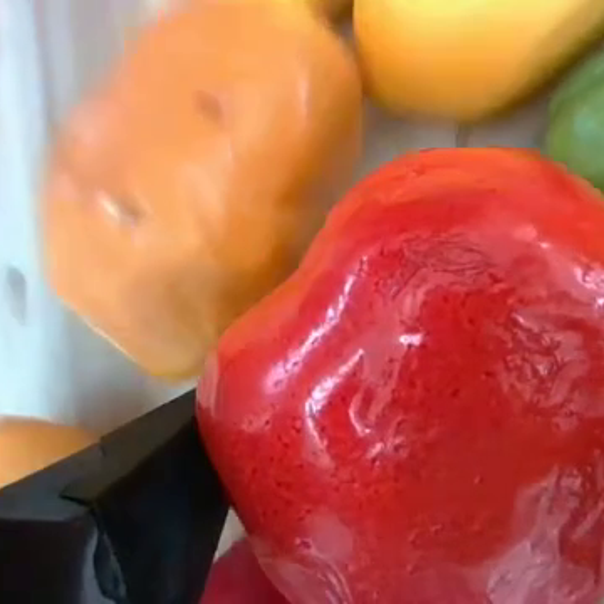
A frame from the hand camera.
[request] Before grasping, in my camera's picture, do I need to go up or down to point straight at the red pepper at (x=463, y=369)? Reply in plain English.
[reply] Up, in the image.
